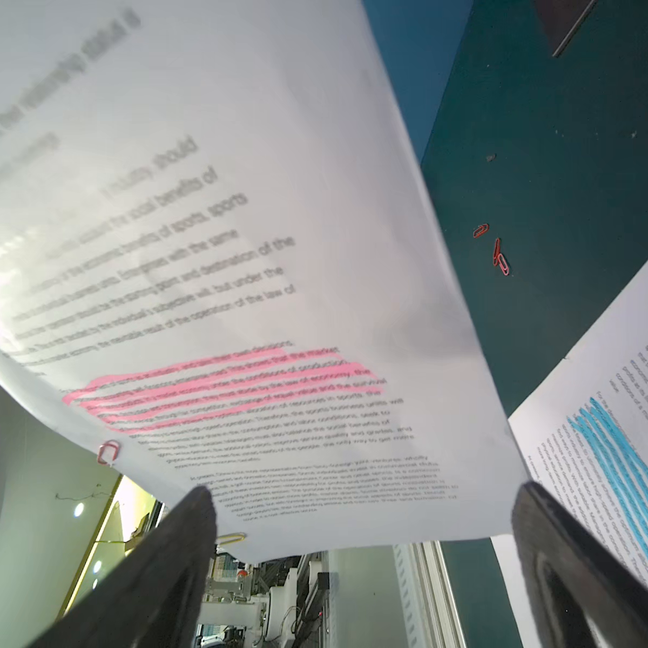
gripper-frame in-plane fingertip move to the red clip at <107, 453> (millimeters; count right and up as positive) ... -130, -60
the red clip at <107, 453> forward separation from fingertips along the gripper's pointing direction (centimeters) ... 7.1
